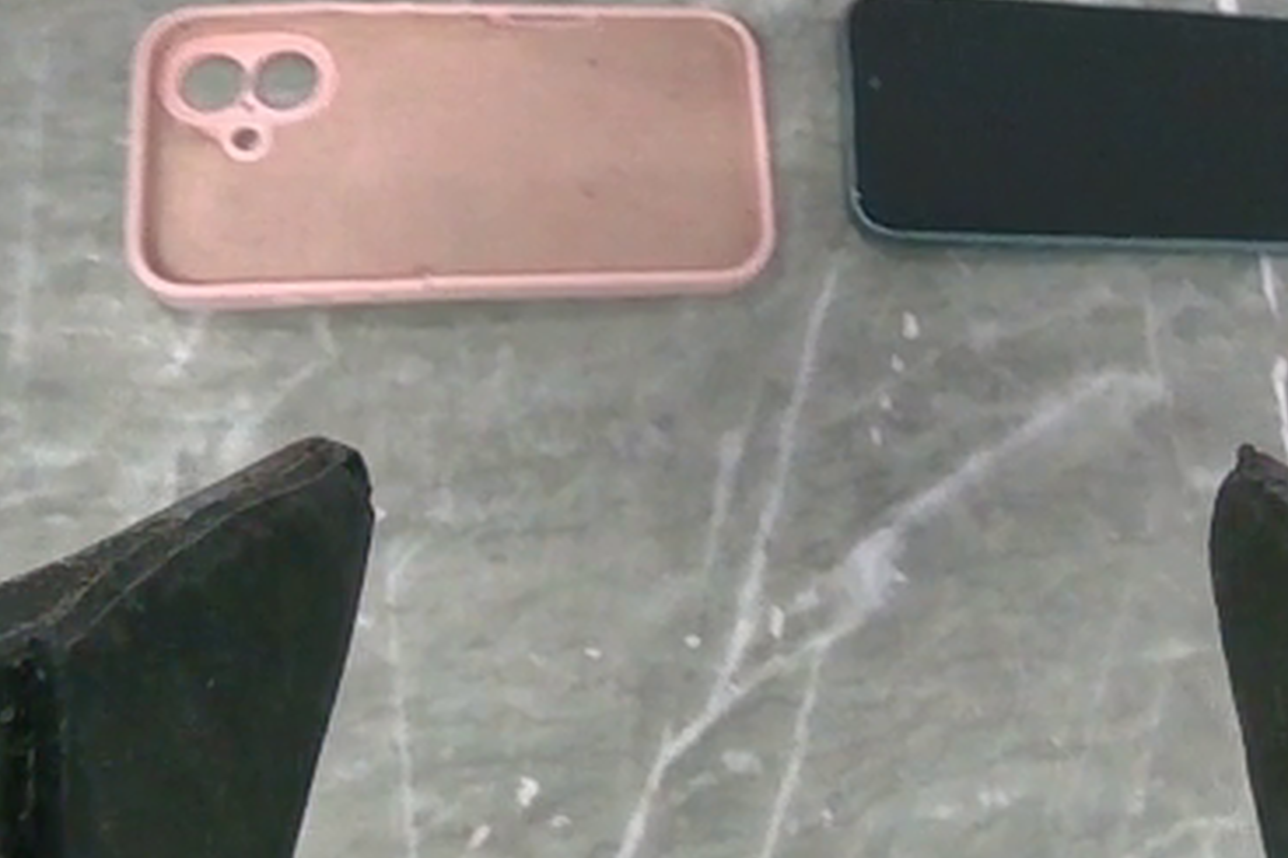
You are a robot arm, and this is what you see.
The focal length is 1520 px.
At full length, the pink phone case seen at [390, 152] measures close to 155 millimetres.
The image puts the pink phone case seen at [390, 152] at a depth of 375 millimetres.
